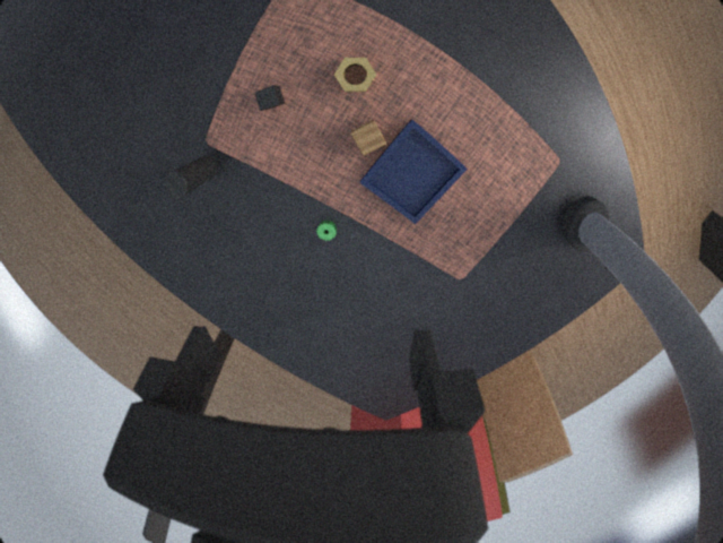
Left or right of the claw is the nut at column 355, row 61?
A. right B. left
A. right
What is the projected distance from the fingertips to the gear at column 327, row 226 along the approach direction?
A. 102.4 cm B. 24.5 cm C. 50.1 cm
B. 24.5 cm
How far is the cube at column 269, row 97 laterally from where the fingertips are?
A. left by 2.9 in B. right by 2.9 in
A. left by 2.9 in
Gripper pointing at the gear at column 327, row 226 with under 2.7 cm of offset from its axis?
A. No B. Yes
A. No
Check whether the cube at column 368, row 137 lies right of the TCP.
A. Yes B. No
A. Yes
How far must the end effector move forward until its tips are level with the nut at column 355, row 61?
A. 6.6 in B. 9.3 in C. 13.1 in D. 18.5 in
B. 9.3 in
